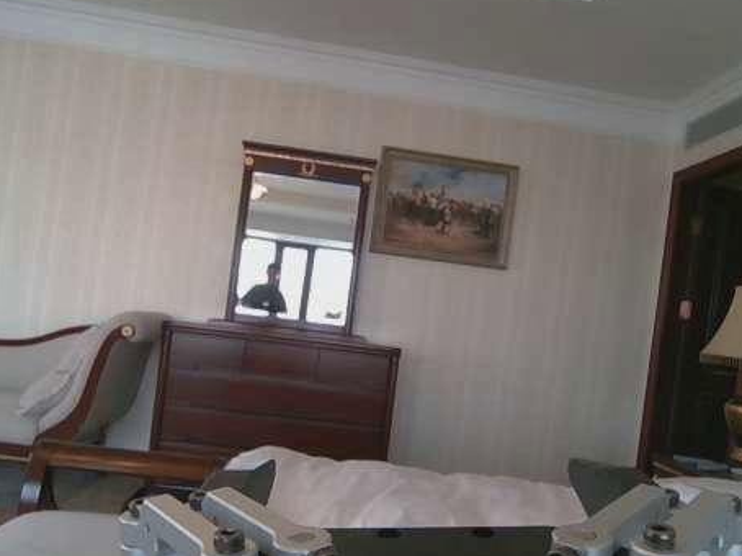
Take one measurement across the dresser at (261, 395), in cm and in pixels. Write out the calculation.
Real span ≈ 113.3 cm
Edges: (157, 383), (391, 412)
Span in pixels = √((391 − 157)² + (412 − 383)²) = 236 px
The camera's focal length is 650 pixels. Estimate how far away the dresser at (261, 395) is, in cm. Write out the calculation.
Distance = focal length × real span ÷ span in pixels = 650 × 113.3 ÷ 236 = 312.1 cm
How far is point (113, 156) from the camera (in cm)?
349.8
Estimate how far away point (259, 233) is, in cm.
356.0
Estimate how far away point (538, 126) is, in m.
3.777
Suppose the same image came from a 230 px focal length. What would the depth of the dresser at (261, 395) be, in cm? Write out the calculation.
Distance = focal length × real span ÷ span in pixels = 230 × 113.3 ÷ 236 = 110.4 cm
